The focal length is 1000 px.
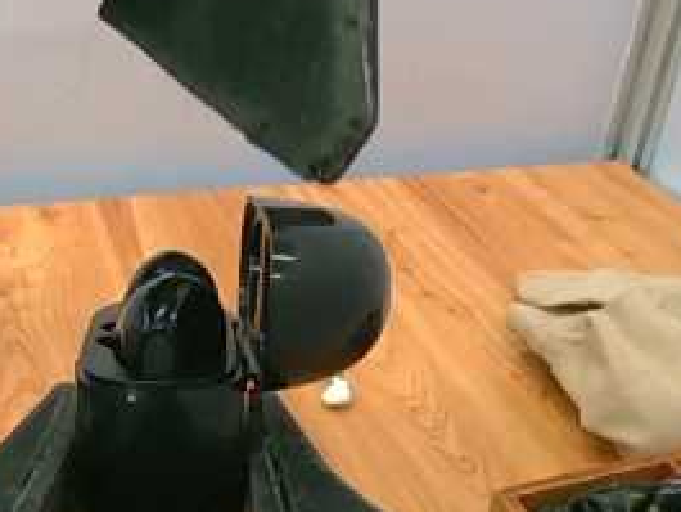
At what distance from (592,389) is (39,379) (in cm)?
30.0

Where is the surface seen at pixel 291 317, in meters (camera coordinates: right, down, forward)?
(-0.006, 0.007, 0.111)

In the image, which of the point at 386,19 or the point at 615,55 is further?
the point at 615,55

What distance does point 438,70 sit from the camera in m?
0.841

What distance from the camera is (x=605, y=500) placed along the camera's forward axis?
0.417m

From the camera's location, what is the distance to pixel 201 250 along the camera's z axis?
698 millimetres

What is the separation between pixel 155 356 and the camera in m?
0.107

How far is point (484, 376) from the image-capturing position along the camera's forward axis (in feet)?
1.983

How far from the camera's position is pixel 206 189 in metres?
0.817

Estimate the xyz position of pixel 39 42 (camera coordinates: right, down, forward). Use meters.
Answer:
(-0.219, -0.155, 0.709)

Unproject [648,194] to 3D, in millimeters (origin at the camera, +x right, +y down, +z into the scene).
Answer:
(251, -50, 863)

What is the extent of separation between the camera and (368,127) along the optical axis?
0.142 m

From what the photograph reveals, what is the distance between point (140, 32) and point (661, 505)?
319 millimetres

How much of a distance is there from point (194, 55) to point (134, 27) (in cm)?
1.9

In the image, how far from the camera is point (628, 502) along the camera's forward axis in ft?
1.371

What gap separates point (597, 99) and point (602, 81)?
1.6cm

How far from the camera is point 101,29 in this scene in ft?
2.368

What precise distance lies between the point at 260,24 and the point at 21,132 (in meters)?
0.624
